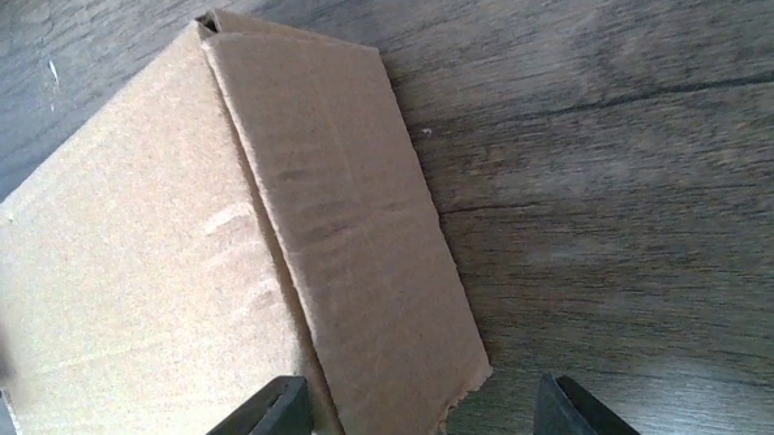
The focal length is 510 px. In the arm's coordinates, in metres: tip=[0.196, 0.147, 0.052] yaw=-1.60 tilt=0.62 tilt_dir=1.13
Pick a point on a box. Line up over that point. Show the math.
Box: at (229, 235)
Spot straight below the gripper: (514, 328)
Offset right in the image ≈ -0.035 m
Offset up in the image ≈ 0.031 m
Image right, in the arm's axes = (cos(yaw), sin(yaw)) = (cos(-1.60), sin(-1.60)) = (-0.029, -1.000)
Image up, in the arm's axes = (-sin(yaw), cos(yaw)) = (1.000, -0.029)
Move = offset right × image right + offset up × image up = -0.035 × (-0.029, -1.000) + 0.031 × (1.000, -0.029) = (0.032, 0.034) m
Goal = tip + move = (0.196, 0.147) + (0.032, 0.034) = (0.228, 0.181) m
Distance to move = √(0.032² + 0.034²) = 0.047 m
Lined up before the move (within 0.02 m)? 0.047 ≥ 0.02, so no
